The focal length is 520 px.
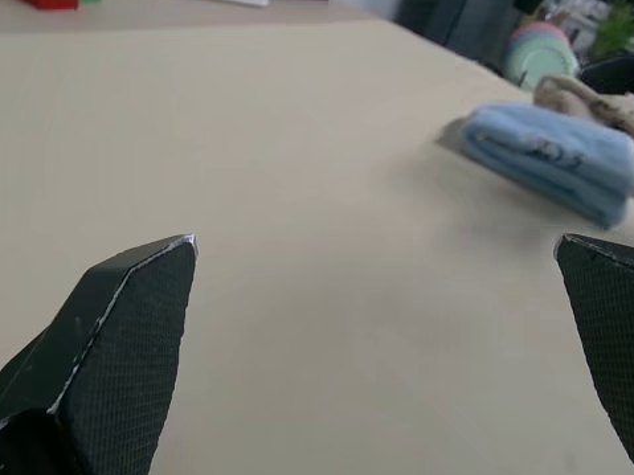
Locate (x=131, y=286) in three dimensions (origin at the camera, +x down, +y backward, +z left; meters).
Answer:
(0.007, -0.075, 0.026)

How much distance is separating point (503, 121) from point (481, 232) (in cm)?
16.4

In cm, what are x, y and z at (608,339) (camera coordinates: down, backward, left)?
(1.7, -8.5, -4.8)

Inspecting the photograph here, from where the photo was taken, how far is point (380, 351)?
0.231 m

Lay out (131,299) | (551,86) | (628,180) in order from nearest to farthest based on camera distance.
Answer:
(131,299) → (628,180) → (551,86)

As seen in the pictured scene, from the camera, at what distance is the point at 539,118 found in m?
0.491

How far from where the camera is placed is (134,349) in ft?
0.244

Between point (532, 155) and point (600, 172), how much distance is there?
0.056 meters

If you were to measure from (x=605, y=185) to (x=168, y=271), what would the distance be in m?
0.433

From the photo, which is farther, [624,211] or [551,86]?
[551,86]

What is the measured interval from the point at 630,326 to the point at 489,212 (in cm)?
32.1

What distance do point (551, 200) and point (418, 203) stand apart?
0.155 m

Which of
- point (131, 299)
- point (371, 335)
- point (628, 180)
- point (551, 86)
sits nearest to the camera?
point (131, 299)

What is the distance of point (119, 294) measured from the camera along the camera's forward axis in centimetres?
7.1

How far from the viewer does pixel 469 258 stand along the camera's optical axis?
322mm

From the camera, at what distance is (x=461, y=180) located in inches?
16.56

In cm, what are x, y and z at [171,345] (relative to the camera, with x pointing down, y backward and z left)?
(1.8, -8.7, 2.4)

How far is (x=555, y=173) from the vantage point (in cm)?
44.1

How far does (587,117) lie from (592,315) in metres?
0.541

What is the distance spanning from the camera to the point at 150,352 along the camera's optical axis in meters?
0.079

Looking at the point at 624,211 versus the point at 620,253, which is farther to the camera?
the point at 624,211

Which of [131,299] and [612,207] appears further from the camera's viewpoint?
[612,207]

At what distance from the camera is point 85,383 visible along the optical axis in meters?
0.062
